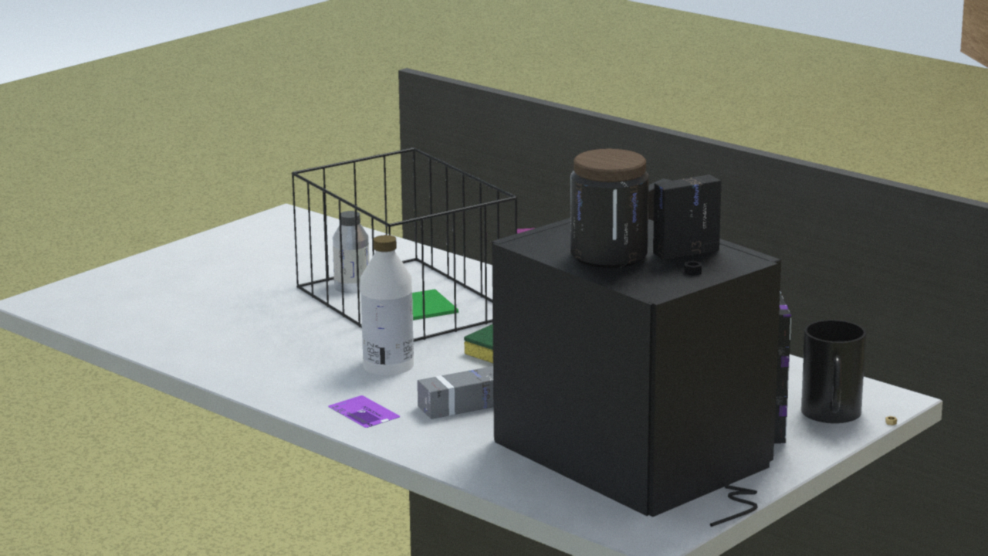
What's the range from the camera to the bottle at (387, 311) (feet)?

9.3

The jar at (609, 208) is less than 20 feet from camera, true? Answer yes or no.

yes

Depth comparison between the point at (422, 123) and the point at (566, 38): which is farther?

point at (566, 38)

